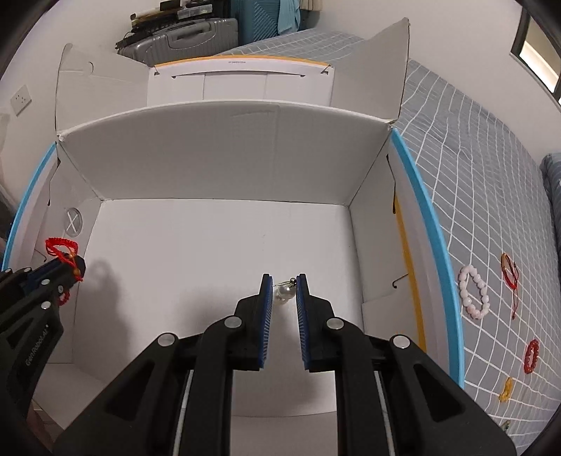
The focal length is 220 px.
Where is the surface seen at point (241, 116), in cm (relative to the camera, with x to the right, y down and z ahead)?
(-3.4, -8.4, 14.4)

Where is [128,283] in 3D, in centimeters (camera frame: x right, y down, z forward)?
(-16.4, 5.6, 17.4)

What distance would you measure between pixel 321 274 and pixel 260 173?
0.113 metres

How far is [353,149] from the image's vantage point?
0.564 feet

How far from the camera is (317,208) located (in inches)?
9.48

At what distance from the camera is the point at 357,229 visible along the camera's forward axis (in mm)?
222

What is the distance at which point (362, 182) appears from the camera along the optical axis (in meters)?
0.208

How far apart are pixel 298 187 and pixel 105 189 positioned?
24.1cm

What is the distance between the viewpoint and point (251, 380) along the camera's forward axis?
151 mm

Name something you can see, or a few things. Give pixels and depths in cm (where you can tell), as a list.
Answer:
- pink bead bracelet (474,291)
- box floor (210,228): 21.5 cm
- red bead ring (531,355)
- red cord bracelet (512,276)

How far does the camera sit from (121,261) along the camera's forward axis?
0.183 m

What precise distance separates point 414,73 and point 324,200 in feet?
2.848

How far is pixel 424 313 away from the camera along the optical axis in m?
0.105

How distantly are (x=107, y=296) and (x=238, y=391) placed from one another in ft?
0.543

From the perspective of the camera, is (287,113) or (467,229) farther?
(467,229)

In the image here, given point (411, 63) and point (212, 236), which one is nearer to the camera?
point (212, 236)

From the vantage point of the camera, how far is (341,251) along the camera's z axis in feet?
0.718

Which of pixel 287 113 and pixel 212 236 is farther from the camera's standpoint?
pixel 212 236
